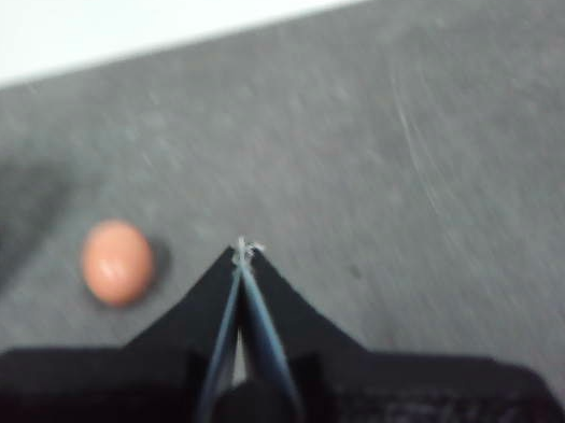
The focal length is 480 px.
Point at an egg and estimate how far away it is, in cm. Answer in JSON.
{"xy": [117, 263], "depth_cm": 30.3}
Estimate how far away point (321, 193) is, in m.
0.37
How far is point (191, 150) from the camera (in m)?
0.47
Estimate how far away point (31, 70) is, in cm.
75.8
